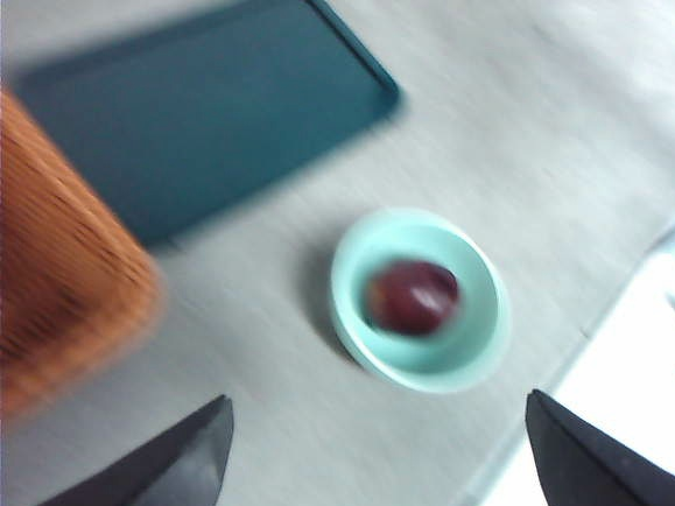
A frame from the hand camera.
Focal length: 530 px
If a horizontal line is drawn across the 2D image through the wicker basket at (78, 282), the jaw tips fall below it.
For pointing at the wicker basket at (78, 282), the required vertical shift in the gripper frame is down.
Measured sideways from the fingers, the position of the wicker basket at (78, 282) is 168 millimetres left.
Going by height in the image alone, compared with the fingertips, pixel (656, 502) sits lower.
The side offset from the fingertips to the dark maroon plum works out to 17 millimetres right.
